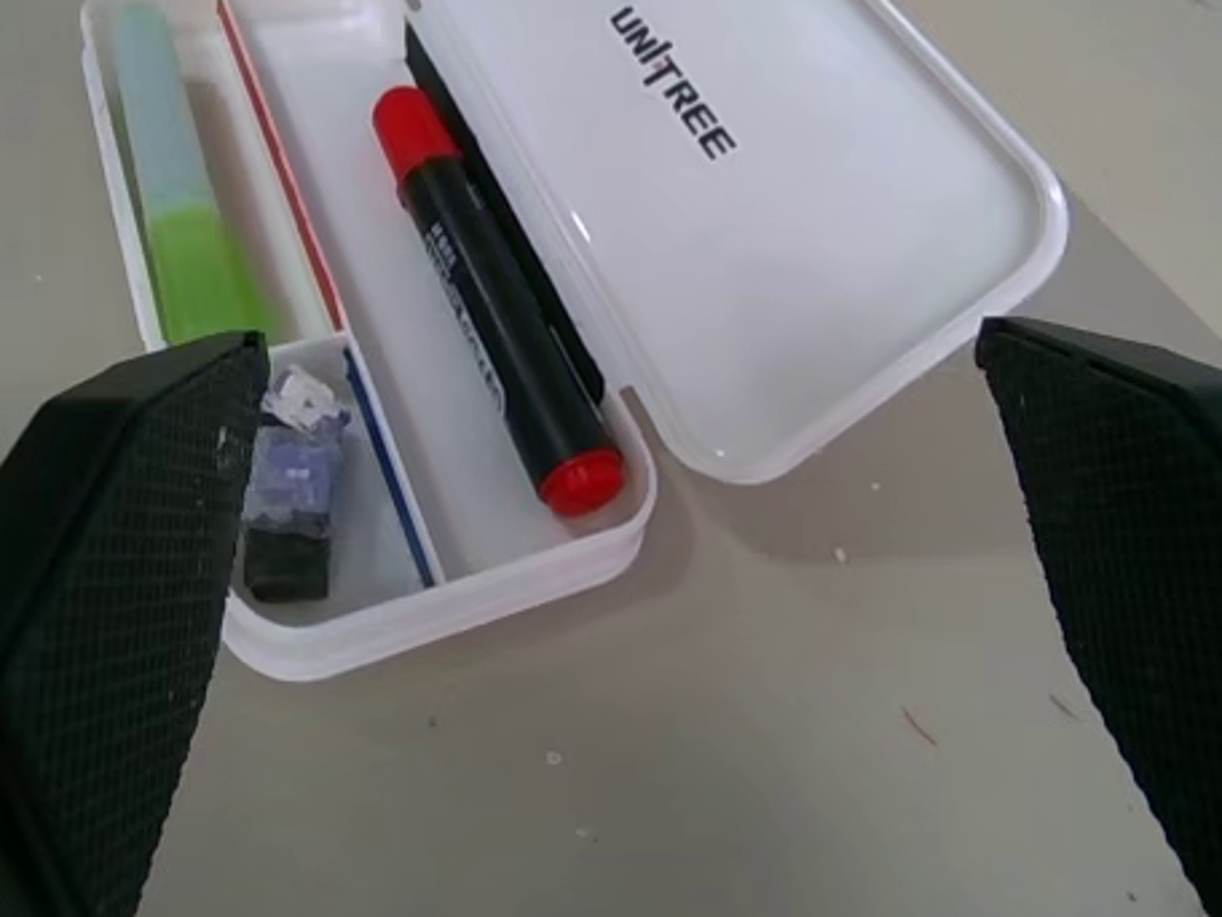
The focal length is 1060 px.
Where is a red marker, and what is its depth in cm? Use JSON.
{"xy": [569, 457], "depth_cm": 20.2}
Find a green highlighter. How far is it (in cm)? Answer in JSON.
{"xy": [207, 290], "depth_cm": 21.4}
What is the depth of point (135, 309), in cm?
23.5
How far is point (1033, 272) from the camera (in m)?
0.180
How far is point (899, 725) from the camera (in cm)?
19.4
